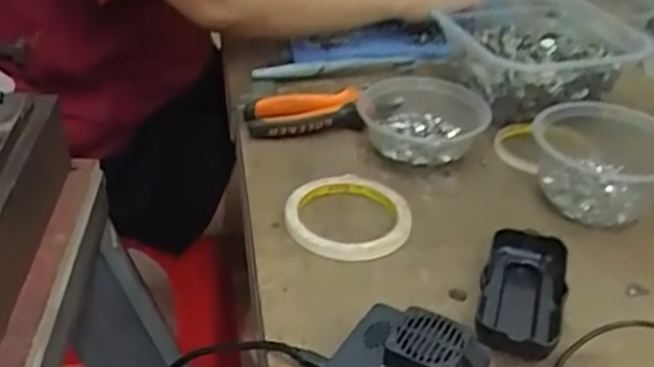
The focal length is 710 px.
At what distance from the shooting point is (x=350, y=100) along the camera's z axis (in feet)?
2.169

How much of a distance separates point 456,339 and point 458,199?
19.9 centimetres

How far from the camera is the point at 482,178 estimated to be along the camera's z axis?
0.611m

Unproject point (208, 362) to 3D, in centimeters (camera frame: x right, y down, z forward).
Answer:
(-17.7, 26.7, 105.4)

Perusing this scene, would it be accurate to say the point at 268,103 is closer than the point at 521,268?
No

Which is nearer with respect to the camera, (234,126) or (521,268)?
(521,268)

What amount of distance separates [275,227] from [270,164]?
0.234 ft

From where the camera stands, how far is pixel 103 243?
2.252 ft

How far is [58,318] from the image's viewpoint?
538 mm

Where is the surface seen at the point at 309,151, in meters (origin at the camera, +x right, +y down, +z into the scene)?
(-0.015, -0.028, 0.627)

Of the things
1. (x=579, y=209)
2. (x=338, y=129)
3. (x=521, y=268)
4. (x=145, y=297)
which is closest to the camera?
(x=521, y=268)

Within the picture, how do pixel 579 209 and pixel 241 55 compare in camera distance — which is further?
pixel 241 55

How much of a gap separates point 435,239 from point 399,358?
15.9cm

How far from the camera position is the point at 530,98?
0.664 meters

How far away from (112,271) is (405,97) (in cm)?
34.2

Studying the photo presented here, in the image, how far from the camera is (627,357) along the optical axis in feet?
1.512

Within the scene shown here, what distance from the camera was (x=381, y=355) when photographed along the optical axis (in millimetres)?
411

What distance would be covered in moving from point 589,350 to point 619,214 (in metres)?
0.154

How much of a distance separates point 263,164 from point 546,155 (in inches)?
9.03

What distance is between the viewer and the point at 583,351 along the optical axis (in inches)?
18.00

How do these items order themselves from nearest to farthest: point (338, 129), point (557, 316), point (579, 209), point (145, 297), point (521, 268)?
point (557, 316)
point (521, 268)
point (579, 209)
point (338, 129)
point (145, 297)

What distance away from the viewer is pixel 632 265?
0.531 meters

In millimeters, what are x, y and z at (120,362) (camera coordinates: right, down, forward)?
(-226, 196, 766)
